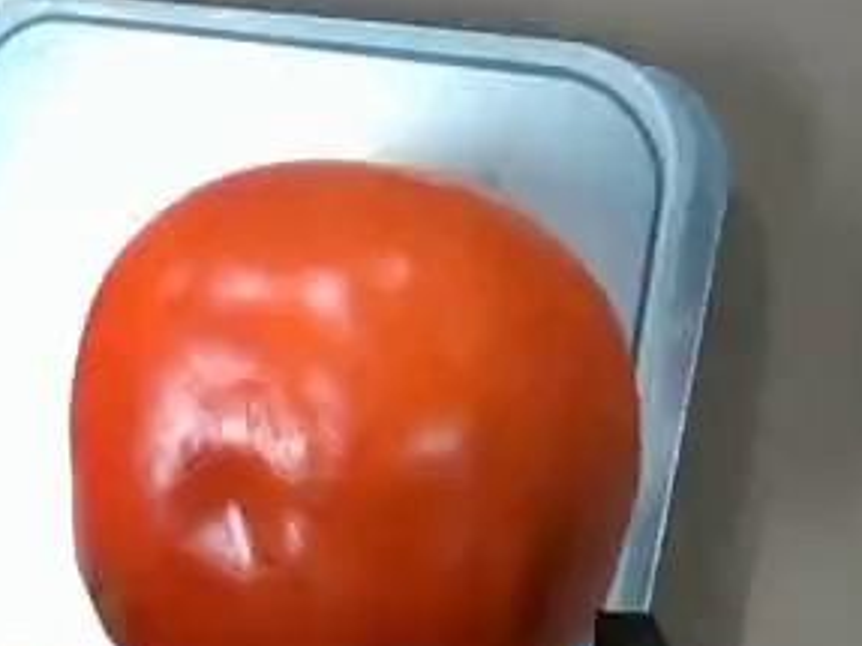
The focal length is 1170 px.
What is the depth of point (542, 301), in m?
0.16
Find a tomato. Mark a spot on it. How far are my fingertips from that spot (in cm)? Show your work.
Where the fingertips would meet: pixel (258, 623), depth ≈ 15.6 cm
Tomato: pixel (355, 398), depth ≈ 14.5 cm
Forward = object depth − fingertip depth = 14.5 − 15.6 = -1.1 cm
Right of the fingertips ≈ 1.3 cm
Down from the fingertips ≈ -3.2 cm
Total distance = √(forward² + right² + down²) = √((-1.1)² + 1.3² + (-3.2)²) = 3.6 cm
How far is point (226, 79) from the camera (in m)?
0.22
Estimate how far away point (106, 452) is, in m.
0.16
